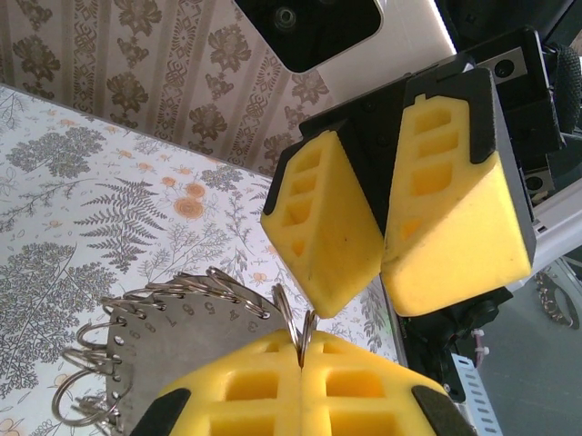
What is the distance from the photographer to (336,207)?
11.4 cm

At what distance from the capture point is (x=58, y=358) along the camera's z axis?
0.303m

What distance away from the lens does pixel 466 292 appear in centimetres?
8.1

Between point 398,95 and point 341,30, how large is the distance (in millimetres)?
31

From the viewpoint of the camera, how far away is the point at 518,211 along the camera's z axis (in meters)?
0.084

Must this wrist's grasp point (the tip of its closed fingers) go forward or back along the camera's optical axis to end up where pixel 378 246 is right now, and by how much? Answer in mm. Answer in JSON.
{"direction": "forward", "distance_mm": 43}

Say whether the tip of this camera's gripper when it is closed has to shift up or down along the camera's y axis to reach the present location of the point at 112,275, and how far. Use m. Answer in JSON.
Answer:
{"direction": "down", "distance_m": 0.027}

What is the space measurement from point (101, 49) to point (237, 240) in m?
0.382

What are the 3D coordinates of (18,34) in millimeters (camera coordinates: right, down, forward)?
(-427, -286, 545)

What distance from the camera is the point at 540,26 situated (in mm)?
162

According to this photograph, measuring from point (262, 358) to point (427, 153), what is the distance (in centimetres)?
6.6

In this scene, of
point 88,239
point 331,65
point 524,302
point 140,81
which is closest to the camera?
point 331,65

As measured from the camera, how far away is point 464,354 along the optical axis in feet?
1.671

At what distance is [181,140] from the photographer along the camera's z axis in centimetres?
66.1

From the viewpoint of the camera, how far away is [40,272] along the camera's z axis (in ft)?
1.145

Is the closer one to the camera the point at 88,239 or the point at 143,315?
the point at 143,315

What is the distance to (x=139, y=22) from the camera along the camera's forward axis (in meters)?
0.531

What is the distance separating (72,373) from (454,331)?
43.0 centimetres

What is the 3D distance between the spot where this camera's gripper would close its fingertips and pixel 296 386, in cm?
3.0

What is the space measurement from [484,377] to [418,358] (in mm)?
115

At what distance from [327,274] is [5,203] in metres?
0.436

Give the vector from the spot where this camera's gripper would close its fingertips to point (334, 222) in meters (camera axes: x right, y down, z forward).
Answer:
(0.011, -0.033, 0.016)

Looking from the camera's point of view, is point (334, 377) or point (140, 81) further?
point (140, 81)

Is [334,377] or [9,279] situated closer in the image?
[334,377]

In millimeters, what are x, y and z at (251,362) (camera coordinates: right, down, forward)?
(-9, 30, 73)

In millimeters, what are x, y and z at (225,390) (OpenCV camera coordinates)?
(-13, 33, 68)

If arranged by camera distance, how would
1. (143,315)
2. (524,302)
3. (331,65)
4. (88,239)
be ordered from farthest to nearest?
(524,302) → (88,239) → (331,65) → (143,315)
